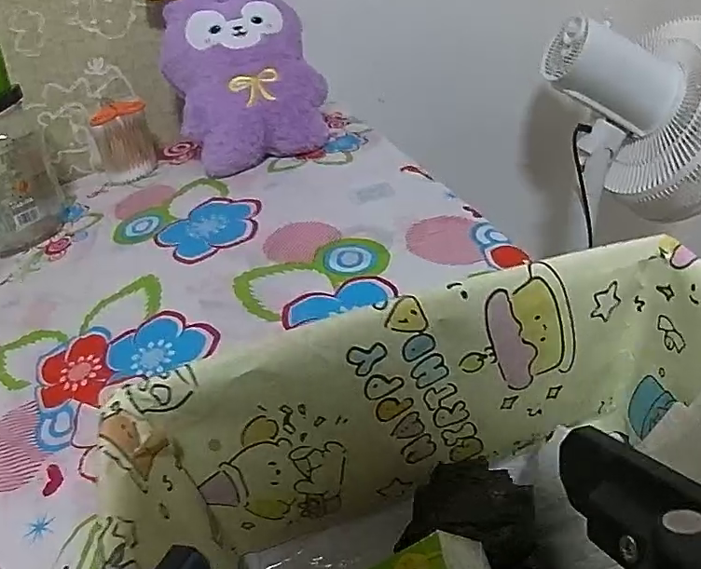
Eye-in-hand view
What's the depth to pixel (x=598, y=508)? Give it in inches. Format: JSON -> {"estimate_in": 3.4}
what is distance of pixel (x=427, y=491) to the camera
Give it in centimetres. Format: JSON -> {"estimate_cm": 17.9}
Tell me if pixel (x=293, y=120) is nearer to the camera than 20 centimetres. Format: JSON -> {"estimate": false}
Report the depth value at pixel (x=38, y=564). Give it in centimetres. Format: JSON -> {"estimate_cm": 21.0}
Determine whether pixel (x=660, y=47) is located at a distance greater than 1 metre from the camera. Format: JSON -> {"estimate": false}
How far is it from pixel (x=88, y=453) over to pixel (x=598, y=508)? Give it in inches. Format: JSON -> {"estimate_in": 9.9}
